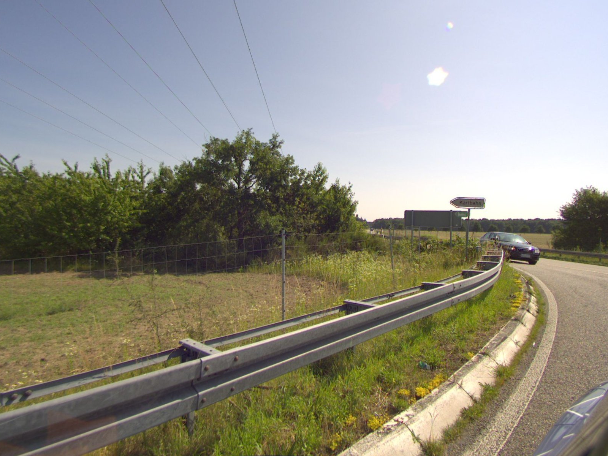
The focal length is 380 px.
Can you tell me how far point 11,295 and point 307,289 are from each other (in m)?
9.93

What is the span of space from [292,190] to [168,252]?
8.04 meters

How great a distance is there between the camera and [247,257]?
19755 millimetres

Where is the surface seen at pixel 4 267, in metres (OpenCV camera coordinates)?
(-15.44, 1.97, 18.38)

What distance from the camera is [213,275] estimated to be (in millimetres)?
16745

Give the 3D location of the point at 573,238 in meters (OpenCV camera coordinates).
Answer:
(28.48, 1.04, 42.26)

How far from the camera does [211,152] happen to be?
63.5ft

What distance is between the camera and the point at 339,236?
73.9 feet

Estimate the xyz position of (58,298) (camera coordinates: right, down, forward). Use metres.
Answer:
(-7.62, 2.11, 11.20)

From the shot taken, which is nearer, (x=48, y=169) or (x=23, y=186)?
(x=23, y=186)

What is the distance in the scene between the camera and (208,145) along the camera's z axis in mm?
21339

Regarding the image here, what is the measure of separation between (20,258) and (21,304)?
12353 mm

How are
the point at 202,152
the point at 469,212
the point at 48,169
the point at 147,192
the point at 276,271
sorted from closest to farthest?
the point at 469,212, the point at 276,271, the point at 202,152, the point at 48,169, the point at 147,192

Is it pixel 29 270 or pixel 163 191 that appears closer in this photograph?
pixel 29 270

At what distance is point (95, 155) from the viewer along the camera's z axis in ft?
64.3

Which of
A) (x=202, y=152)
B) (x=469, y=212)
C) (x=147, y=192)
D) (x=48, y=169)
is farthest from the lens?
(x=147, y=192)

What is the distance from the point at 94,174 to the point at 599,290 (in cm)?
2226

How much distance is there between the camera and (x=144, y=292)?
1237 centimetres

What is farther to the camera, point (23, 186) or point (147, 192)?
point (147, 192)

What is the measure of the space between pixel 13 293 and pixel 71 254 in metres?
9.77

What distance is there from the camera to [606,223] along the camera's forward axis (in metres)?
40.1

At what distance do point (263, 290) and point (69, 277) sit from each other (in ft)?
29.7

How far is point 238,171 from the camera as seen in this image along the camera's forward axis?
21.7m
